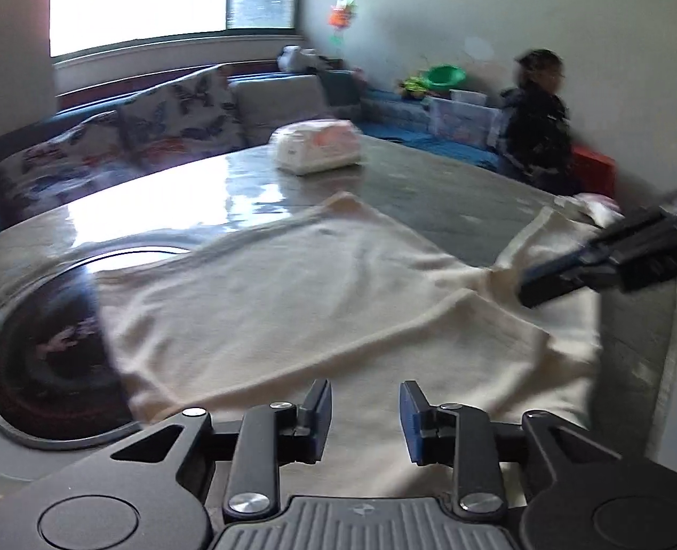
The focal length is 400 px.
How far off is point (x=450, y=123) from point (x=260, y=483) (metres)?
About 2.285 m apart.
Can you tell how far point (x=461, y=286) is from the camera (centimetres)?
29.7 cm.
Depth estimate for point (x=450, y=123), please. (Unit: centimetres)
Close to 206.8 cm.
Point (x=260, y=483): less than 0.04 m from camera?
Nope
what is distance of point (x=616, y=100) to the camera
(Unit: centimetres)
Roughly 155.8 cm.
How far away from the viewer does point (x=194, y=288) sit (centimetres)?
Its depth is about 30.7 cm.
